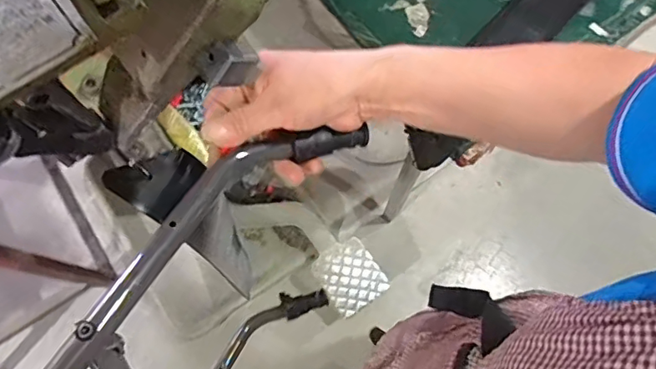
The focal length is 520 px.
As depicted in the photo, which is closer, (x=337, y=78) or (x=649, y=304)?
(x=649, y=304)

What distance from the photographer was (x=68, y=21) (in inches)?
6.60

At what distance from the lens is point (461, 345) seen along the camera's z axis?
1.470ft

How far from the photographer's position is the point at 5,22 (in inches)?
6.12

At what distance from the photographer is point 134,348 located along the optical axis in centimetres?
121.3

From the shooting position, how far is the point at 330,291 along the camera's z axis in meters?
1.233

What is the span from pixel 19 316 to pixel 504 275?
1.188m

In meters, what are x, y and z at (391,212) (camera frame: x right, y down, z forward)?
(0.168, 0.074, 1.393)

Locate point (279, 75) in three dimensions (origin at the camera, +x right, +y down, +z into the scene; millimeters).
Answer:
(-34, -75, 362)

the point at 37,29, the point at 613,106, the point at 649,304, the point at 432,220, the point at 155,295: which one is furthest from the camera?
the point at 432,220

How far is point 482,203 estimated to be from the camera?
1.361m

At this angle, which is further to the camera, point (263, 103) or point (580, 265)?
point (580, 265)

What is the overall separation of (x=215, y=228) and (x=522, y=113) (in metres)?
0.997

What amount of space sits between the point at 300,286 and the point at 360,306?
18.8 cm

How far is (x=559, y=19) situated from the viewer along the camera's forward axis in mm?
637

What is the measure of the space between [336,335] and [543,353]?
1.125 metres

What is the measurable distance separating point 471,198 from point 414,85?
41.65 inches

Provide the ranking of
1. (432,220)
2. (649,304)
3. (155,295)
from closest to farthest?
(649,304) < (155,295) < (432,220)

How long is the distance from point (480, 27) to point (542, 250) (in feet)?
2.886

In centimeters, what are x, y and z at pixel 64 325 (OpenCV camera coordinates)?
(-71.1, 38.0, 141.3)

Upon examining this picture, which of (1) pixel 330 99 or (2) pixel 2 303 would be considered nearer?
(1) pixel 330 99

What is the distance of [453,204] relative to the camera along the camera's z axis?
1.376m

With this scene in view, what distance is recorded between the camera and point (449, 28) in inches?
24.60
